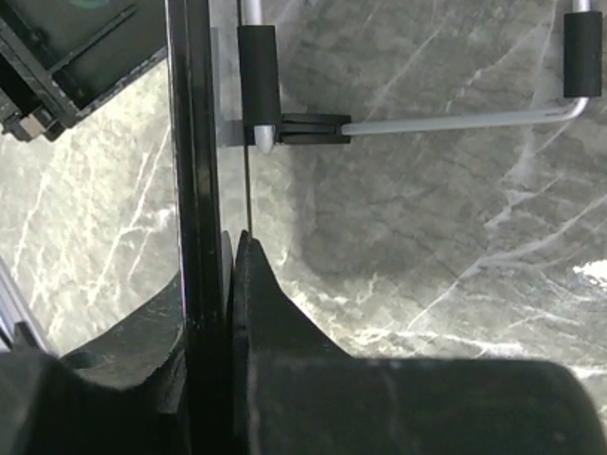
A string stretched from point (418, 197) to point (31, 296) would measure 52.7 centimeters.
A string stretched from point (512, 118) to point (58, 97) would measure 17.7 centimeters.
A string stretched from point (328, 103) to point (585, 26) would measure 11.5 centimeters.
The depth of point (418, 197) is 24.3 centimeters.
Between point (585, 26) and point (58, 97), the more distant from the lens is point (58, 97).
